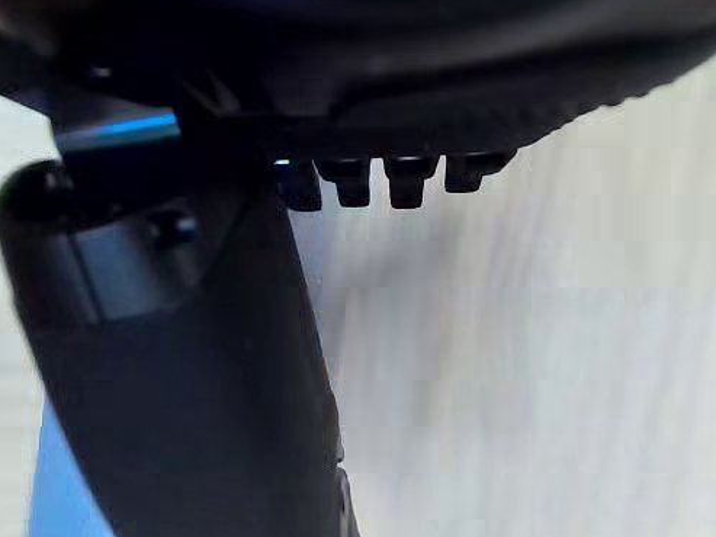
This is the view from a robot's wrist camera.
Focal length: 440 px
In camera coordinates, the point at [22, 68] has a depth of 5.0 cm.
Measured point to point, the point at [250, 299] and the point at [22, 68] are 3.8 cm apart.
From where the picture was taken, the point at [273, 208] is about 6.5 cm away.
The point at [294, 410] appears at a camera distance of 6.8 cm.
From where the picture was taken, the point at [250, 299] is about 5.9 cm away.
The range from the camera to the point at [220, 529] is 6.6 cm.
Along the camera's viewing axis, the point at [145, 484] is 6.1 cm out.
